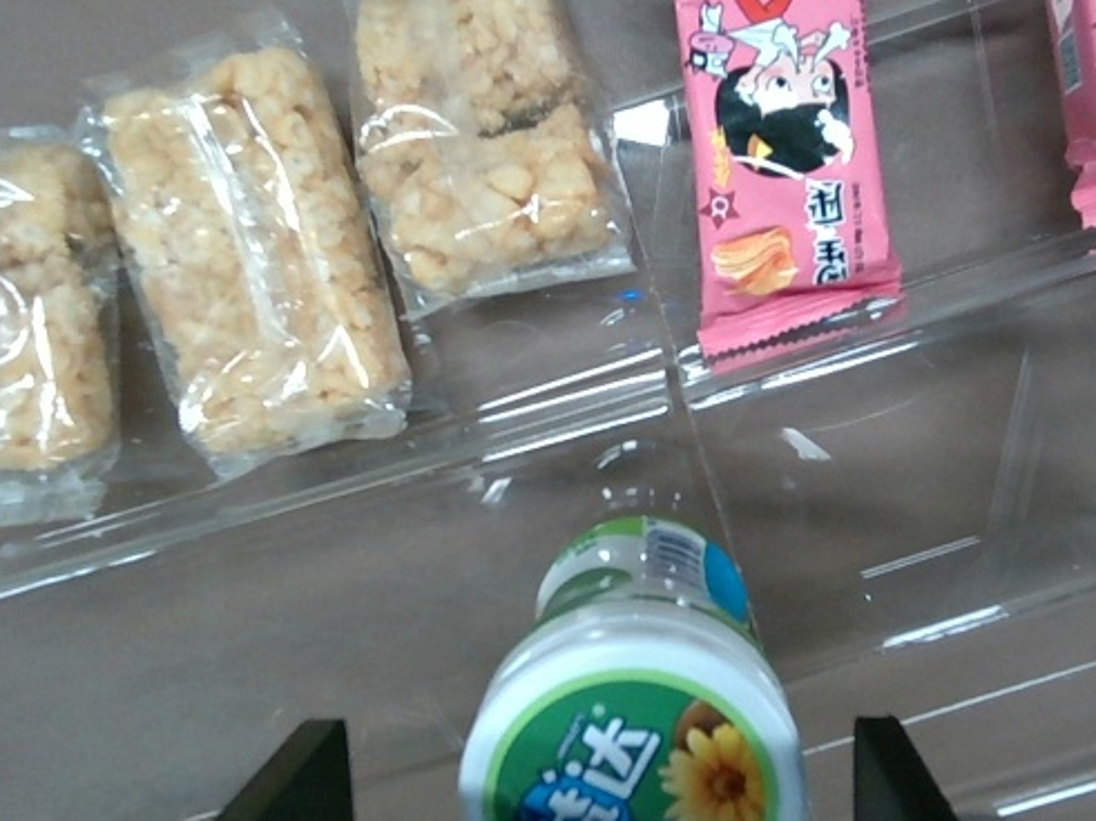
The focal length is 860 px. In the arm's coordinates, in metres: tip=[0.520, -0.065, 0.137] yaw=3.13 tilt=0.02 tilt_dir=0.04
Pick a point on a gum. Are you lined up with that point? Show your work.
Gum: pixel (632, 797)
Where the gripper would land: (609, 727)
Gap right in the picture ≈ 0.006 m
Gap up in the picture ≈ 0.000 m
Picture right, in the arm's axes = (cos(yaw), sin(yaw)) = (cos(3.13), sin(3.13)) = (-1.000, 0.012)
Picture up, in the arm's axes = (-sin(yaw), cos(yaw)) = (-0.012, -1.000)
Move = gap right * picture right + gap up * picture up = 0.006 * (-1.000, 0.012) + 0.000 * (-0.012, -1.000) = (-0.006, 0.000) m
Target = tip + move = (0.520, -0.065) + (-0.006, 0.000) = (0.514, -0.065) m
Length of the move = sqrt((-0.006)^2 + 0.000^2) = 0.006 m
Lined up (within 0.02 m)? 0.006 < 0.02, so yes
